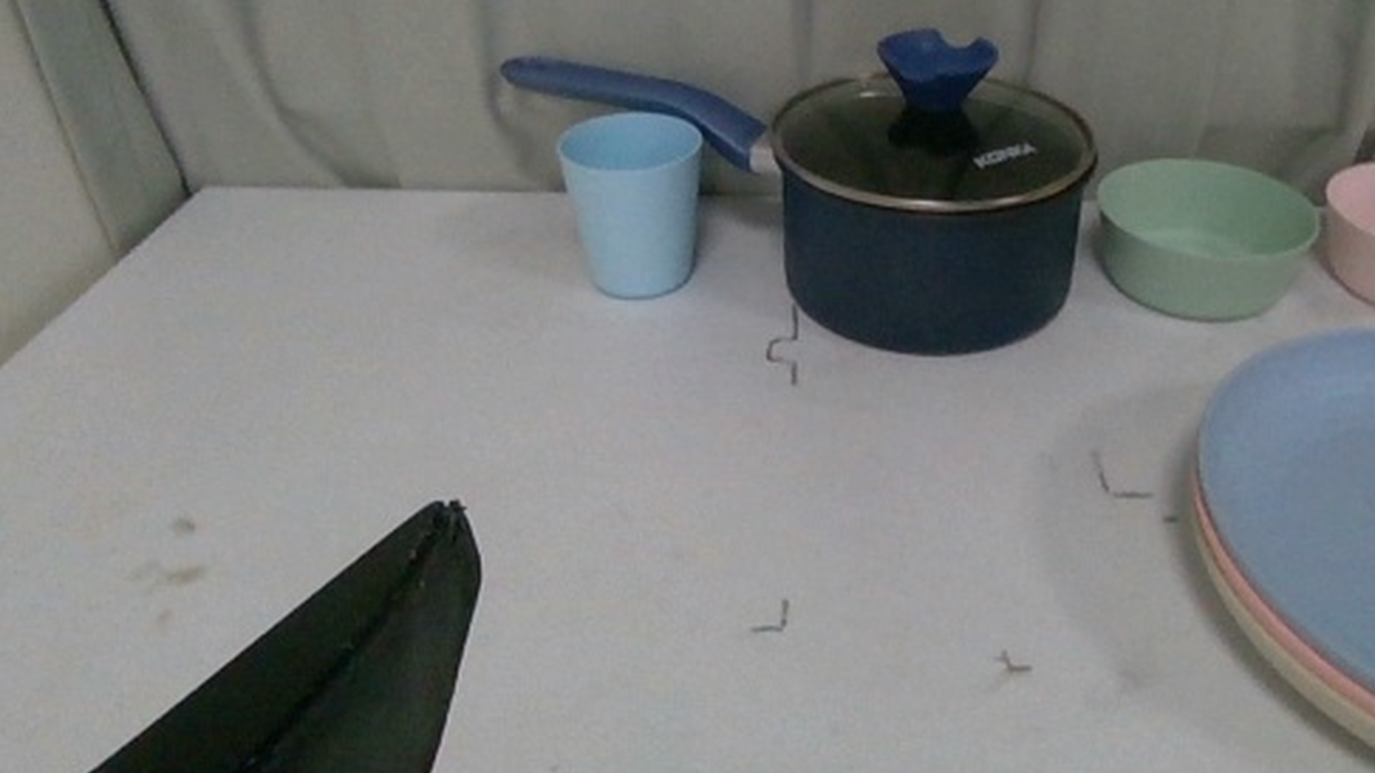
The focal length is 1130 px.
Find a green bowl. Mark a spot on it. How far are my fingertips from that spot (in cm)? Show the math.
Where the fingertips would meet: pixel (907, 514), depth ~ 10.2 cm
Green bowl: pixel (1201, 273), depth ~ 58.5 cm
Ahead = object depth - fingertip depth = 58.5 - 10.2 = 48.3 cm
Right of the fingertips ~ 19.5 cm
Down from the fingertips ~ -2.3 cm
Total distance = sqrt(ahead**2 + right**2 + down**2) = sqrt(48.3**2 + 19.5**2 + (-2.3)**2) = 52.1 cm
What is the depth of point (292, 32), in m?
0.661
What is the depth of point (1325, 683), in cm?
36.2
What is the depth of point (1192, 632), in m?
0.422
